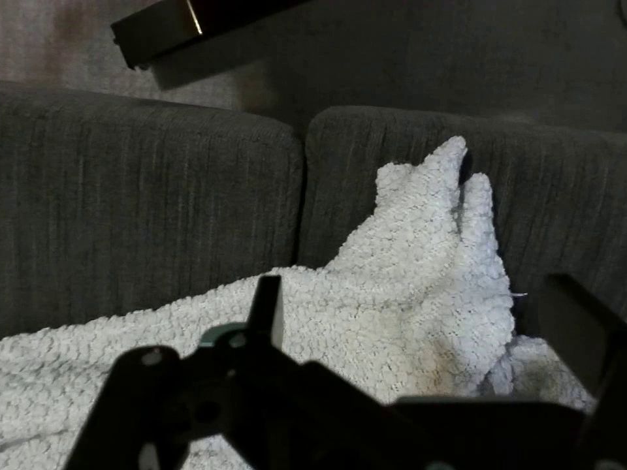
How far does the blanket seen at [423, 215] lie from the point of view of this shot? 0.432m
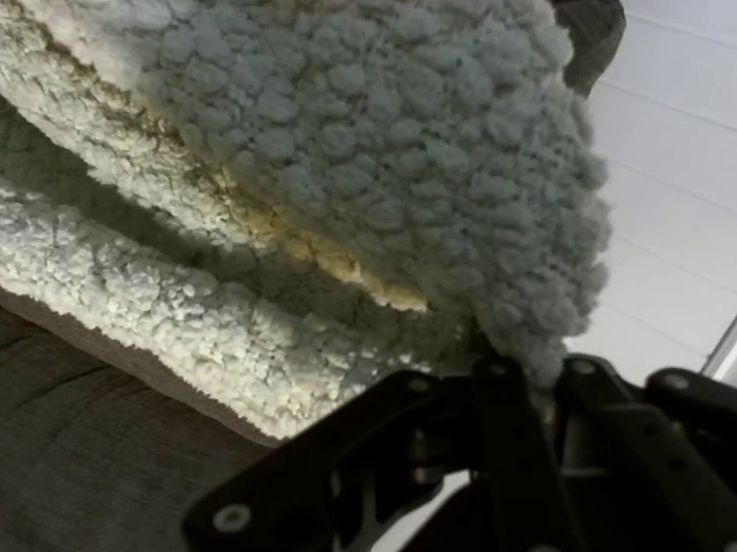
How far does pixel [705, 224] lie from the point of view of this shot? 0.642m
